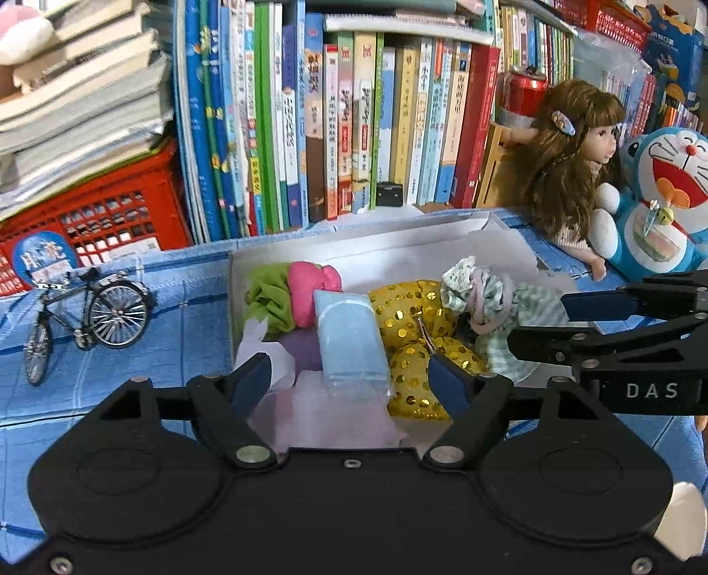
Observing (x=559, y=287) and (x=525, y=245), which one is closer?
(x=559, y=287)

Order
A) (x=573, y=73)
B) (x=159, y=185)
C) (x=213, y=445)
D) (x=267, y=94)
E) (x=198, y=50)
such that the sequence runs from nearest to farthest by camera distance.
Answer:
(x=213, y=445) → (x=198, y=50) → (x=159, y=185) → (x=267, y=94) → (x=573, y=73)

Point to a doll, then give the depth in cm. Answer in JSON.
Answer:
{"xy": [571, 164], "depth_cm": 32.1}

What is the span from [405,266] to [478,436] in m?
0.259

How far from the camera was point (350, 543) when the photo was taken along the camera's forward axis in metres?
0.039

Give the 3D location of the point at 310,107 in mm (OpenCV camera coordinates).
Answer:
(-42, -175, 303)

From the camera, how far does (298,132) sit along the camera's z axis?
0.315 meters

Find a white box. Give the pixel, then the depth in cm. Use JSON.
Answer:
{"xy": [354, 239], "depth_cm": 32.6}

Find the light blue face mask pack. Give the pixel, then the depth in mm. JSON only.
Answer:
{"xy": [352, 341], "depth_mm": 192}

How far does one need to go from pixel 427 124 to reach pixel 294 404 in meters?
0.345

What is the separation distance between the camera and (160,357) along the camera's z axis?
23.9 centimetres

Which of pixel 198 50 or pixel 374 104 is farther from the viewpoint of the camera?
pixel 374 104

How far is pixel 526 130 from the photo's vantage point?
0.351 metres

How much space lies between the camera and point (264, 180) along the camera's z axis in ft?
1.077

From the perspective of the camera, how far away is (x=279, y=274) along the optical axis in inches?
9.34

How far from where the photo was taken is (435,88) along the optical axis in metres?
0.335

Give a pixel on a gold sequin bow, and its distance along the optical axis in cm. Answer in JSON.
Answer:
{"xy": [412, 319], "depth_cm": 22.9}

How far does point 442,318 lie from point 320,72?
257 millimetres

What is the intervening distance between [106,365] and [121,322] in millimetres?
45

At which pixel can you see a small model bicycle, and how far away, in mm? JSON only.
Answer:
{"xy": [84, 319], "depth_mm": 238}

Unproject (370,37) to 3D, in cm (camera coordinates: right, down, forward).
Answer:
(1.9, -24.6, 27.1)

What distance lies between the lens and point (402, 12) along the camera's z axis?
25.9cm

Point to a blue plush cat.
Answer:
(664, 199)
